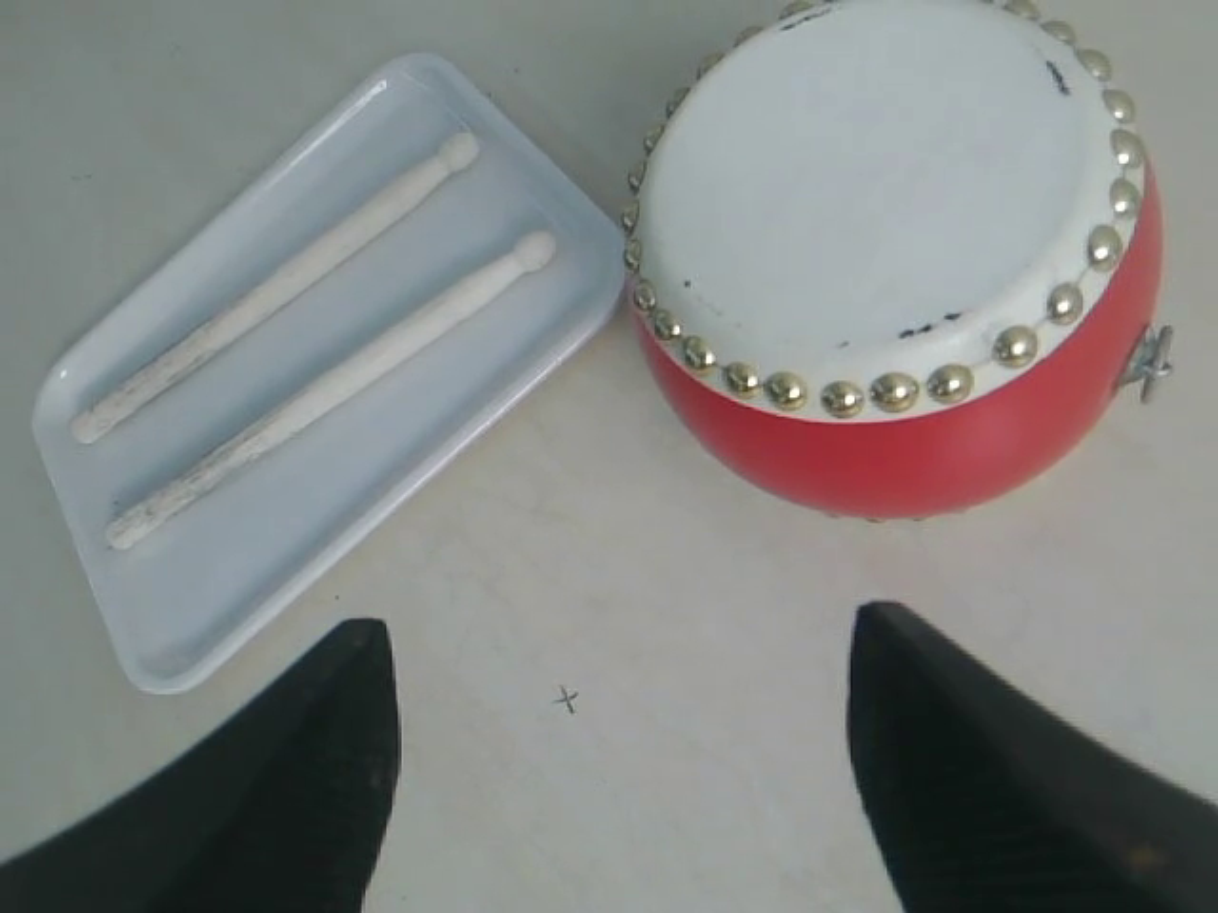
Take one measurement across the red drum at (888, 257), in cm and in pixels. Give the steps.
True size ≈ 12.3 cm
Endpoints: (635, 277), (1162, 236)
Apparent size = √((1162 - 635)² + (277 - 236)²) = 529 px
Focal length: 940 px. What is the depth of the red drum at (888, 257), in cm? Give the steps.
Distance from the camera = focal length · true size / apparent size = 940 · 12.3 / 529 = 21.9 cm
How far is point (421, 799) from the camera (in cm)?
31.6
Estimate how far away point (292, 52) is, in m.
0.483
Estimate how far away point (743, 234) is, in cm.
22.5
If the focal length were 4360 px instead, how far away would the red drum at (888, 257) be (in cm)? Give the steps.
Distance from the camera = focal length · true size / apparent size = 4360 · 12.3 / 529 = 101.4 cm
